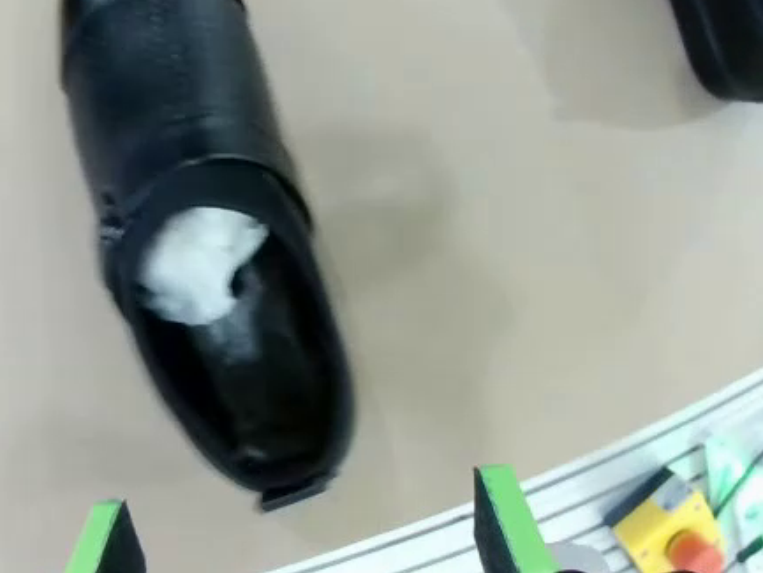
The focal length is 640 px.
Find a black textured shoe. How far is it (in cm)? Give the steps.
Location: (175, 124)
Edges: (100, 221), (293, 171)
Size in the image = √((293 - 100)² + (221 - 171)²) = 199 px
True size ≈ 7.1 cm
Depth = focal length · true size / size in the image = 640 · 7.1 / 199 = 22.8 cm
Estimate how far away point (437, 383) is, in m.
0.31
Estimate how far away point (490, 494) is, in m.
0.12
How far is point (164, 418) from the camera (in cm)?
30.8
